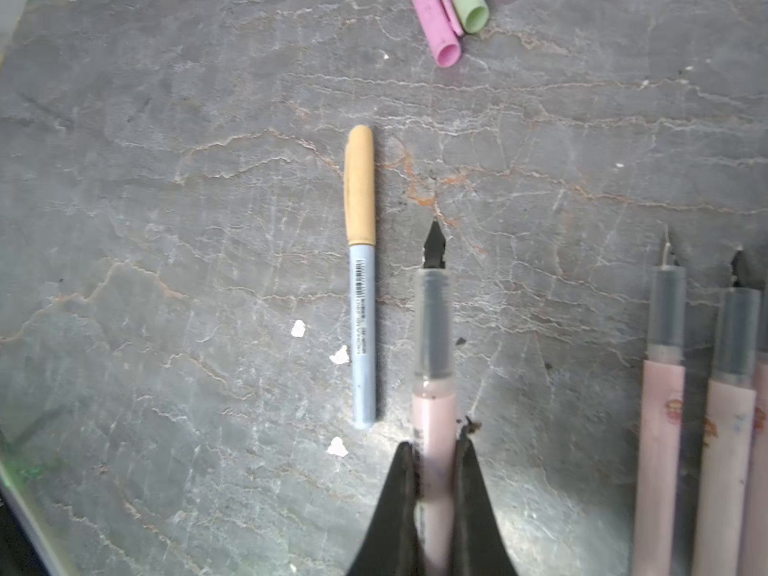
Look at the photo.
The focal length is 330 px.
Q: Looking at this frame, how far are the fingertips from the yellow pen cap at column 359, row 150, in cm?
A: approx. 13.8 cm
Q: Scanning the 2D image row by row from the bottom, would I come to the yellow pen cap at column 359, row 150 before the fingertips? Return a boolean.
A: false
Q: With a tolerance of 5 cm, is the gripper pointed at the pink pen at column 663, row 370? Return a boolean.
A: false
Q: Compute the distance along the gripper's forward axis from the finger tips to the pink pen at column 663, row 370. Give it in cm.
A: approx. 2.7 cm
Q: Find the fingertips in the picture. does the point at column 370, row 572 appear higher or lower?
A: lower
